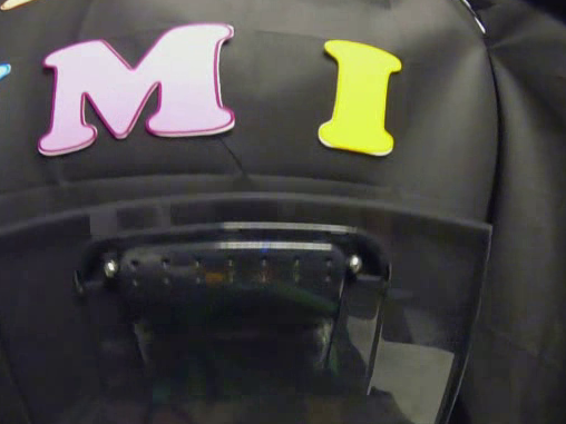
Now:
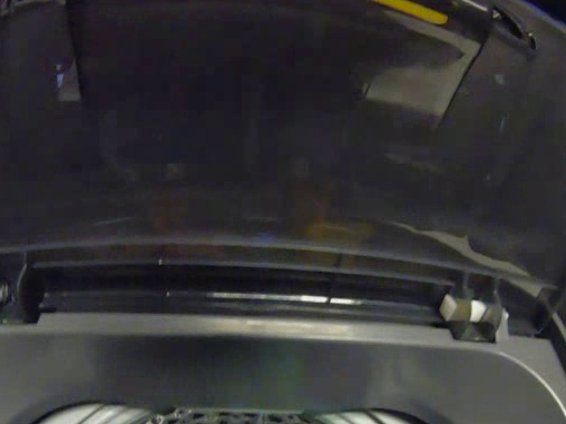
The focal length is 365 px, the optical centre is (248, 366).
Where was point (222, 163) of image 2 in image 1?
[228, 398]
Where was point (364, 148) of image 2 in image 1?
[305, 380]
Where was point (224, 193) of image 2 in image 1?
[231, 412]
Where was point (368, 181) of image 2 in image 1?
[310, 397]
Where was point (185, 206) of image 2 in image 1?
[211, 420]
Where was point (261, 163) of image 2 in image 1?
[249, 396]
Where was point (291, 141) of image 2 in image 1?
[264, 383]
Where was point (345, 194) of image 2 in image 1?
[298, 405]
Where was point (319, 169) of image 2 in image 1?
[281, 395]
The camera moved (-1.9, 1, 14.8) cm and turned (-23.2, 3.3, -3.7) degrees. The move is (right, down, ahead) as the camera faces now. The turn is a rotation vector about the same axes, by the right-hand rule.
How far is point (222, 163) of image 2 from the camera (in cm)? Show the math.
Match in image 1: (228, 398)
Lens distortion: too large to triangulate
Depth ≈ 13.5 cm
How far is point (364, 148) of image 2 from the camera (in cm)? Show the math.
Match in image 1: (305, 380)
Lens distortion: too large to triangulate
Depth ≈ 12.9 cm
